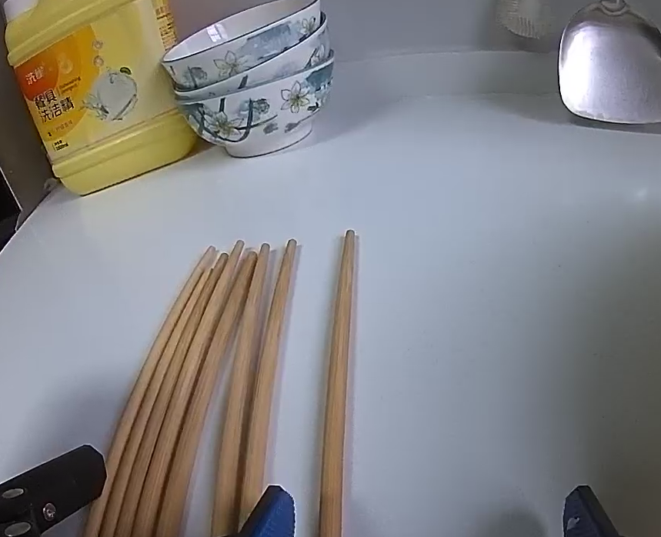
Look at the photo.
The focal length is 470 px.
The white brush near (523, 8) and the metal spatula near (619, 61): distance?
9.4 centimetres
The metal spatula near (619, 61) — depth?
26.7 centimetres
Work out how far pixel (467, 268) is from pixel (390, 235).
4.5 centimetres
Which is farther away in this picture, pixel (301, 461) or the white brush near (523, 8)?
the white brush near (523, 8)
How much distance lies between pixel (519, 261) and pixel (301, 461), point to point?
12.6 centimetres
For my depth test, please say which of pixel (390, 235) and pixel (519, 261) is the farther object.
pixel (390, 235)
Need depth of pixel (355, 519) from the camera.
12.2 centimetres
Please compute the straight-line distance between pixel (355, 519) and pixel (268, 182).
22.6 centimetres
